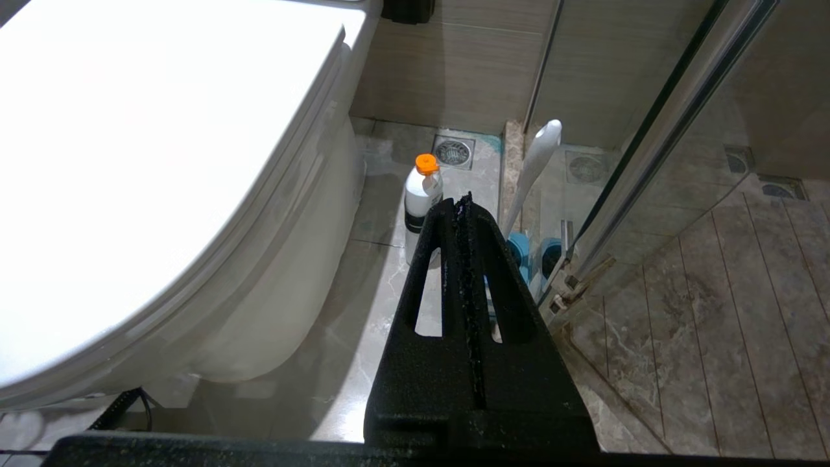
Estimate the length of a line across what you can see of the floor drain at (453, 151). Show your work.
Physical size: about 8.9 cm
Endpoints: (433, 149), (470, 154)
Size in the image = sqrt((470 - 433)^2 + (154 - 149)^2) = 37 px
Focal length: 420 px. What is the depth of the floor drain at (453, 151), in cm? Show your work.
Depth = focal length * physical size / size in the image = 420 * 8.9 / 37 = 101.0 cm
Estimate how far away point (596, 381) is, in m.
0.693
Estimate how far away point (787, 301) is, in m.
0.804
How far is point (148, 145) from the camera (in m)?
0.398
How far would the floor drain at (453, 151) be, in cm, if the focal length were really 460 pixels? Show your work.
Depth = focal length * physical size / size in the image = 460 * 8.9 / 37 = 110.6 cm
